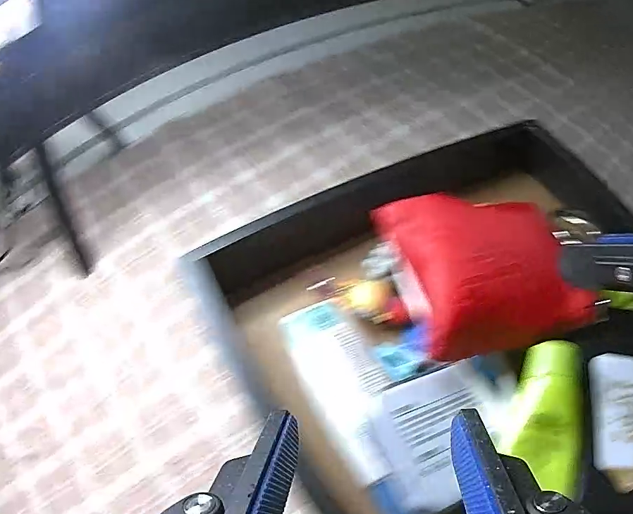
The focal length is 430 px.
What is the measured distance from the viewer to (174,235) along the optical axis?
1.052ft

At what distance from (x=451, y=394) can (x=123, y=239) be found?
266 millimetres

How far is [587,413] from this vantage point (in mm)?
181

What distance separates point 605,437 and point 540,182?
0.803 ft

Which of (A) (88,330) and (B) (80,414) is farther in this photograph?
(A) (88,330)

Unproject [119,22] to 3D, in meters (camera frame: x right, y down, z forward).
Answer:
(-0.192, -0.225, 0.336)

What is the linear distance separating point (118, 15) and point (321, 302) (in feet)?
1.08

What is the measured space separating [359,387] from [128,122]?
336mm

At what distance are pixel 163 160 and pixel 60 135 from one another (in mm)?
124

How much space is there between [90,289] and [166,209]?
0.09m

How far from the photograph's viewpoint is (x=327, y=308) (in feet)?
0.86

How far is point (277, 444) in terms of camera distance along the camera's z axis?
0.316ft

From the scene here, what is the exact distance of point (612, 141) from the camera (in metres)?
0.40

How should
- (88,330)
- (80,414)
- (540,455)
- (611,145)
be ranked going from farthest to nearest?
(611,145)
(88,330)
(80,414)
(540,455)

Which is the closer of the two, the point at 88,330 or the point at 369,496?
the point at 369,496

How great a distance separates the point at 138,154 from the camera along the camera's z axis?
1.229 feet

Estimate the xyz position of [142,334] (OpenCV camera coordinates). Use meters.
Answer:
(-0.120, 0.049, 0.276)

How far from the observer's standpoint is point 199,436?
238 millimetres

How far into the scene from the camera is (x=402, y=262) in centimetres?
23.9

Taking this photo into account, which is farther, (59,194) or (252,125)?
(252,125)

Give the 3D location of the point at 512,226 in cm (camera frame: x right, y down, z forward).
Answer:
(11.4, -2.0, 23.6)

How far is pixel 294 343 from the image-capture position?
0.26 meters

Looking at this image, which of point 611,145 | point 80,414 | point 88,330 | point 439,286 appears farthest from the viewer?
point 611,145
